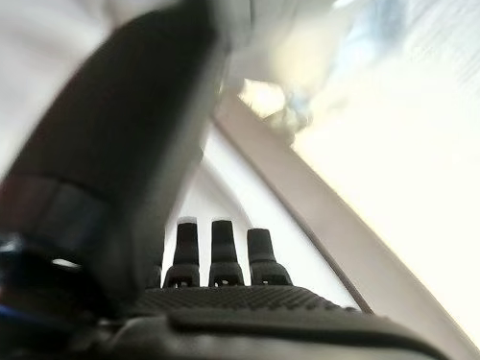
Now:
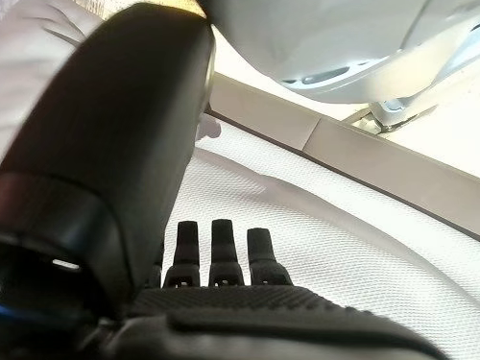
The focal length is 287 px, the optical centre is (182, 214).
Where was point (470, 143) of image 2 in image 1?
[369, 175]
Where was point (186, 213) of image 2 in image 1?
hidden
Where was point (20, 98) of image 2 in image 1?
out of view
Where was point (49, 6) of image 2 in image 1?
out of view
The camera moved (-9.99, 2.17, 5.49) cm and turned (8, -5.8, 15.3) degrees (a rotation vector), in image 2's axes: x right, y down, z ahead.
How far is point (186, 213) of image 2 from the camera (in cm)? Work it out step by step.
In image 1: hidden, so can't triangulate
Depth by eye ≈ 32.8 cm
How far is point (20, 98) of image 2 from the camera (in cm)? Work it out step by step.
In image 1: out of view, so can't triangulate
Depth by eye ≈ 44.5 cm
